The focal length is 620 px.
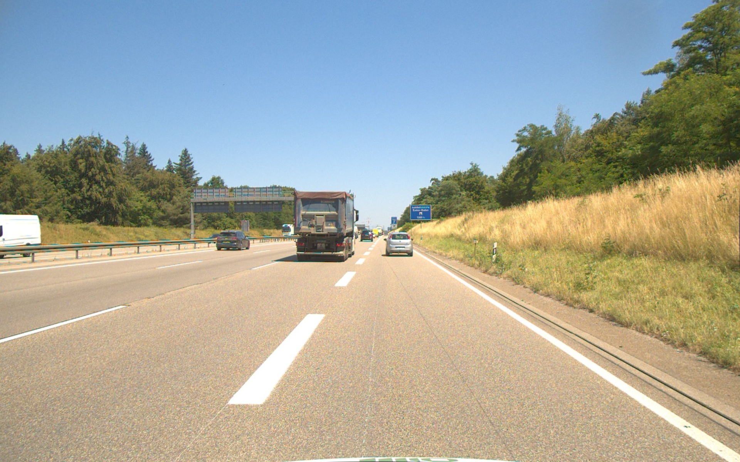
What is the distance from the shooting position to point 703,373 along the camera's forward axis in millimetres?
6817

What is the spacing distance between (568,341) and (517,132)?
68240 mm

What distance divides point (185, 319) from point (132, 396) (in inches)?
197

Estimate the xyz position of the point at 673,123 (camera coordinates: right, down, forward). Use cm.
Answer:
(1714, -571, 3589)

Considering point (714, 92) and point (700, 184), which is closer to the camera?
point (700, 184)

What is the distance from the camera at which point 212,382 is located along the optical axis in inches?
247

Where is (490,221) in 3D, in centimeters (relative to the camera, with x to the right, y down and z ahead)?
(722, -32, 3928)

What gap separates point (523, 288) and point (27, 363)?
1243cm

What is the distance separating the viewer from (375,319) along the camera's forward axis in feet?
35.5

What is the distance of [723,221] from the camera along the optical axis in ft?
40.8

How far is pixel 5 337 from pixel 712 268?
11462 millimetres

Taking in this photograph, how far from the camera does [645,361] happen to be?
24.4 feet

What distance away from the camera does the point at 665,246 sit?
13.8 m

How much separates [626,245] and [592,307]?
171 inches

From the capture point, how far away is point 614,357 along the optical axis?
307 inches

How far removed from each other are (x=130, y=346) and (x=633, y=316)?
7.58 m

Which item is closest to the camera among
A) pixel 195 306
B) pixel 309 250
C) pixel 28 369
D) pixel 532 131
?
pixel 28 369

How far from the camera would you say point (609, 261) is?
1583 cm

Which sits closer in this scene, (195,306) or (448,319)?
(448,319)

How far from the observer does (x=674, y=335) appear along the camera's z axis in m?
8.45

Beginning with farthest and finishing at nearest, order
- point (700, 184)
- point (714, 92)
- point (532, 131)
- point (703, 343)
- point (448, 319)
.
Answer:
point (532, 131)
point (714, 92)
point (700, 184)
point (448, 319)
point (703, 343)

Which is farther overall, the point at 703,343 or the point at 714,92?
the point at 714,92

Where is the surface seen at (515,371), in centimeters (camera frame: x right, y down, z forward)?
(153, 152, 686)
